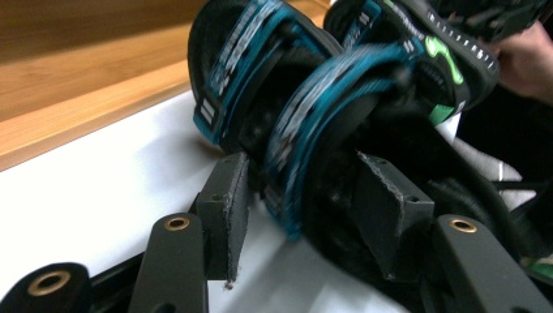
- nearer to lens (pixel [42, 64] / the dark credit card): not visible
- pixel [472, 145] distance from pixel [114, 254]: 63 inches
- camera range to pixel [462, 25]: 13 inches
- pixel of the green-marked sandal: [442, 59]
